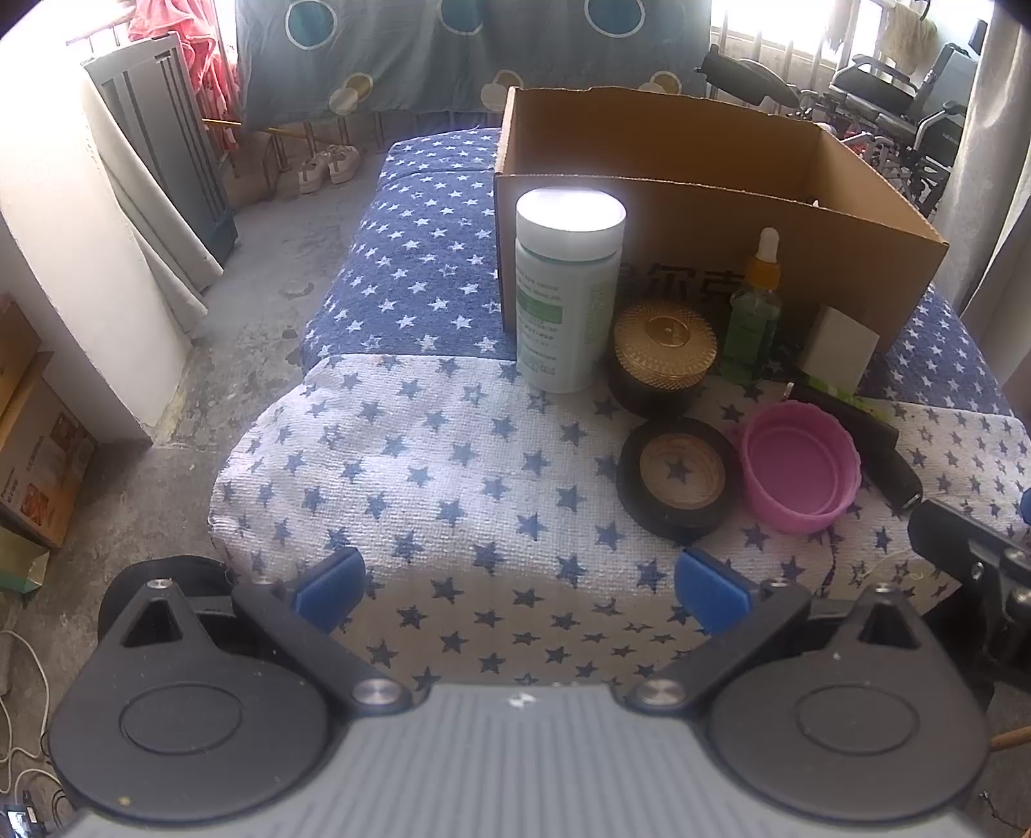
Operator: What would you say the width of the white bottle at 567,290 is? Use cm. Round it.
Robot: 5
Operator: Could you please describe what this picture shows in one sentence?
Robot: A gripper with blue-tipped jaws faces a star-patterned cloth holding a cardboard box, a white bottle, a jar with a gold lid, a dropper bottle, a roll of black tape, a pink dish and a few other small items.
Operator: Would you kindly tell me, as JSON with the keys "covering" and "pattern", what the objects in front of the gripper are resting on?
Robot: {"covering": "cloth", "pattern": "stars, in blue and white"}
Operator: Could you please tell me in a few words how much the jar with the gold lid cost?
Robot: Can't tell from the photo.
